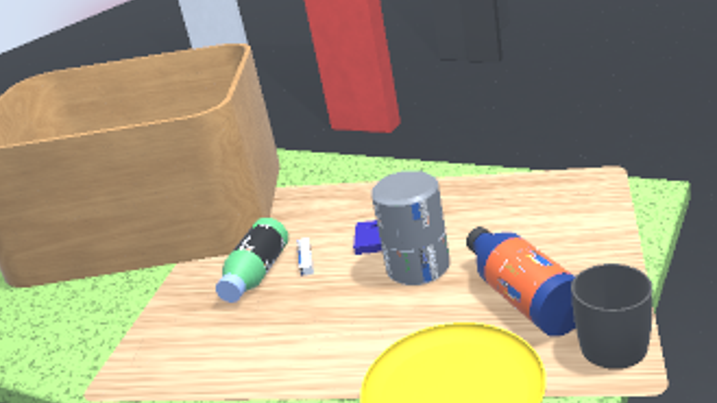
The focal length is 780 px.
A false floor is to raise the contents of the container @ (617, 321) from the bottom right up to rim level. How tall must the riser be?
2.6 in.
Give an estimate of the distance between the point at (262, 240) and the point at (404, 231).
7.5 in.
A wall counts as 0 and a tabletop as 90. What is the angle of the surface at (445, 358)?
90°.
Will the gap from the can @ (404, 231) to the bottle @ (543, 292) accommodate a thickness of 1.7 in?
No.
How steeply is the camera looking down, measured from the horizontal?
28°.
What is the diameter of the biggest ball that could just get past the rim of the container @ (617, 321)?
2.6 in.
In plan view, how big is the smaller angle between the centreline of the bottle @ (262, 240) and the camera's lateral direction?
72°.
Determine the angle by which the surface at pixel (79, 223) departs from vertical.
0°.
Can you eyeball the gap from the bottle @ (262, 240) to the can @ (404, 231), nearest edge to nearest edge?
5.3 in.
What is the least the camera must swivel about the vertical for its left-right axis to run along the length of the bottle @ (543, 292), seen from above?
66°.
